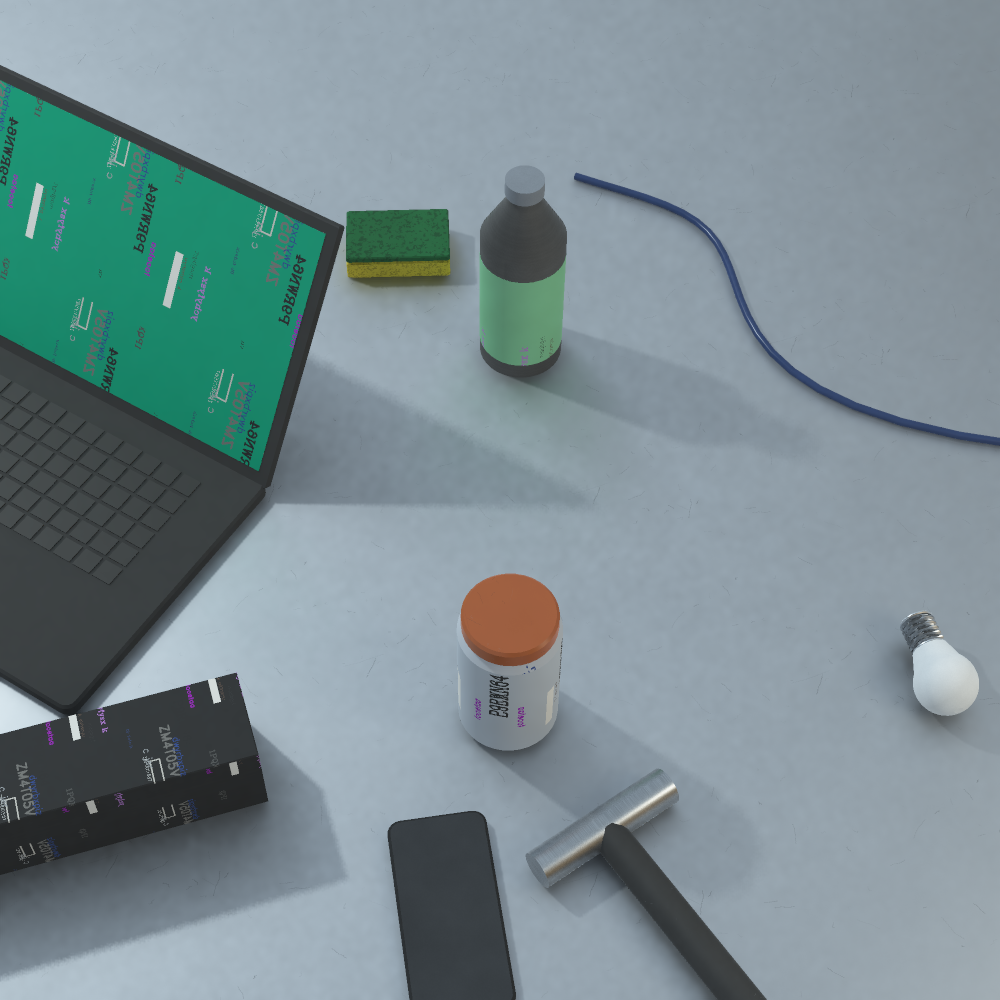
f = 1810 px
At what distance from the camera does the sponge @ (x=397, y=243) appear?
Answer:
Depth: 152 centimeters.
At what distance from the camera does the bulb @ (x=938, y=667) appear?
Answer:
Depth: 126 centimeters.
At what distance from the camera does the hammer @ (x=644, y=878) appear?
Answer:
Depth: 119 centimeters.
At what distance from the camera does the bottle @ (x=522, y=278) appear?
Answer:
Depth: 138 centimeters.
